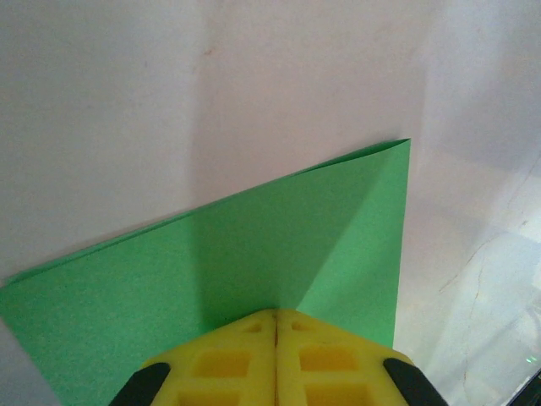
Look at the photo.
> If you measured straight from point x=427, y=150 to point x=511, y=384 with a ruler, what would you get, in centimetres? Answer in JSON.
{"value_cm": 31.7}
> If you measured straight from point x=261, y=156 to the sheet at x=254, y=254 with a ruler, what would you get, in centimetres? Answer in JSON.
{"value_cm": 2.4}
> If you measured straight from point x=227, y=162 to point x=240, y=373 with a ruler, what would you get, in centimetres? Answer in JSON.
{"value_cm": 4.4}
> If you measured straight from point x=363, y=270 to point x=175, y=271 with a ruler, what would you get, in centimetres? Answer in JSON.
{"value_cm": 6.4}
> Compute the depth of the sheet at x=254, y=254 in camera coordinates. Report lengths in centimetres. Answer in JSON.
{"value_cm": 8.1}
> In this image, is point x=227, y=162 over 20 cm away from the camera? Answer in JSON.
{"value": false}
